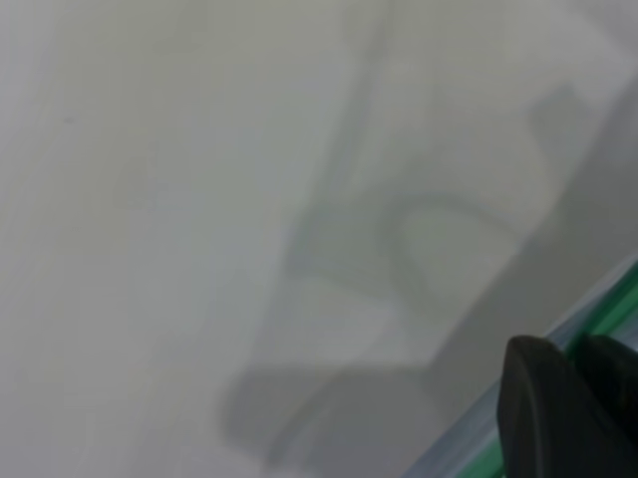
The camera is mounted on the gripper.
(1) distance camera the surface at column 478, row 147
Solution: Close to 25 cm.
(2) Please compute the straight-line distance between the surface at column 262, row 411 and the surface at column 332, row 366.
Solution: Roughly 3 cm in a straight line.
(3) Tell me how much more distant the surface at column 332, row 366 is than the surface at column 538, row 374.
Solution: 13 cm farther.
(4) The surface at column 160, row 317: less than 10 cm from camera? Return a boolean.
Solution: false
(5) Depth estimate for the surface at column 427, row 254, please.
Solution: Depth: 24 cm.
